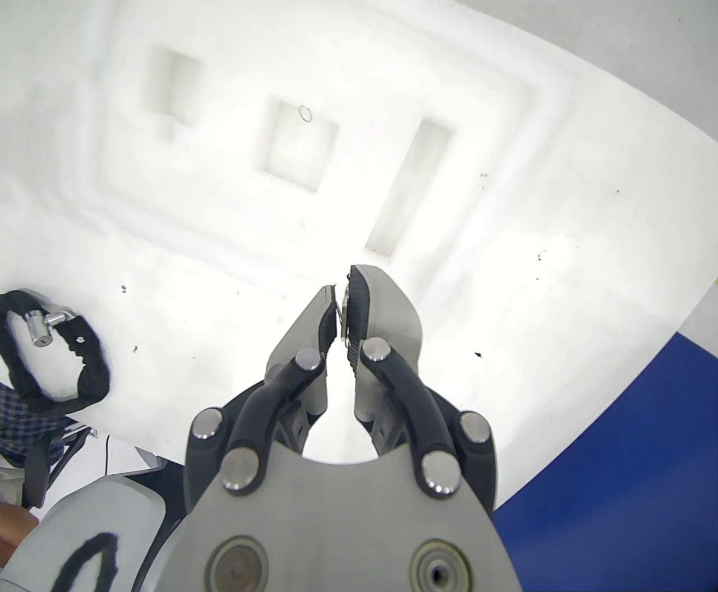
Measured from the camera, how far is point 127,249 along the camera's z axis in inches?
10.36

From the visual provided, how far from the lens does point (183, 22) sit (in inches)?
6.13

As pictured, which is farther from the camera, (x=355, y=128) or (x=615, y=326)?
(x=615, y=326)

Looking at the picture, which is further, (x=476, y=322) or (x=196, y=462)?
(x=476, y=322)

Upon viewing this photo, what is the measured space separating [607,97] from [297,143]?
22.8 centimetres

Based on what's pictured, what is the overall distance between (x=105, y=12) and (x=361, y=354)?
0.267 m

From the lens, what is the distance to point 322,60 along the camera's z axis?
158 millimetres

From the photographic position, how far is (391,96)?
0.534ft

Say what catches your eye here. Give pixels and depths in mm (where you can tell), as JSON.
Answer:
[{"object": "thin metal key", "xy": [340, 315]}, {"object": "foam tray", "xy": [224, 184], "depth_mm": 195}, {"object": "small ring", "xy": [304, 113]}]

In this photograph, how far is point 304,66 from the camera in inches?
6.35

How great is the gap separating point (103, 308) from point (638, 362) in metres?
0.585

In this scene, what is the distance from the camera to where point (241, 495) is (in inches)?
2.13

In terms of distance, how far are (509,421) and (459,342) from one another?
0.128 meters

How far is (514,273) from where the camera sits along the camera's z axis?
0.754 feet

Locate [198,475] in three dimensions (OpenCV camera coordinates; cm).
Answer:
(-3.6, 4.6, 6.1)

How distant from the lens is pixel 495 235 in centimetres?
21.9

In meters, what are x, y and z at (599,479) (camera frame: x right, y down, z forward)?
(0.276, 0.215, 0.263)

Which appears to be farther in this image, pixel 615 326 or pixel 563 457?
pixel 563 457
